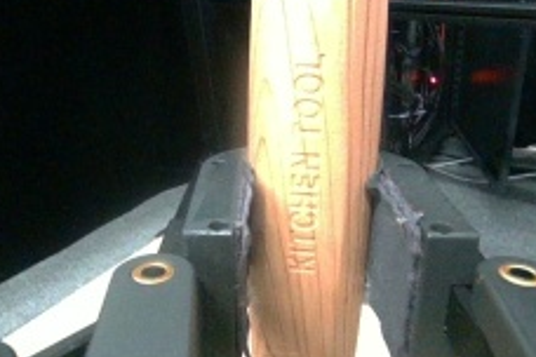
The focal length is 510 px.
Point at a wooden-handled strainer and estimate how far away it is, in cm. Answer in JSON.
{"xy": [313, 125], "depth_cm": 9.2}
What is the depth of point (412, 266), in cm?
7.7
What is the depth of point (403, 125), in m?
1.949
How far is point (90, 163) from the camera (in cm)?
159.8
